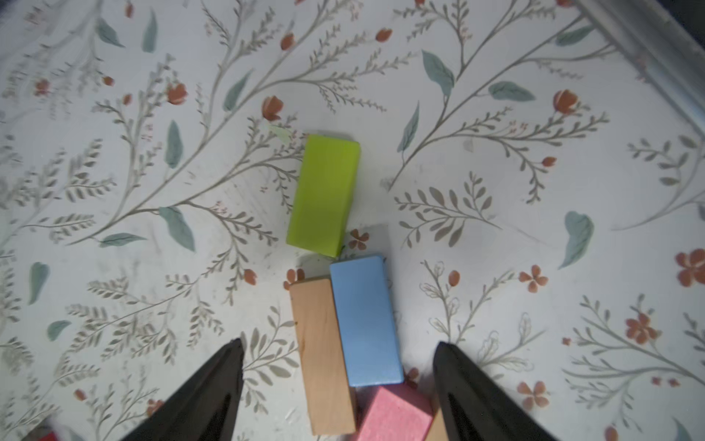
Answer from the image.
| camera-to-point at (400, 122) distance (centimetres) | 14.5 |
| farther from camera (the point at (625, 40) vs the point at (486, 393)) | point at (625, 40) |
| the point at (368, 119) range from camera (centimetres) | 14.9 |
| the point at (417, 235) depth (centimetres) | 14.0 |
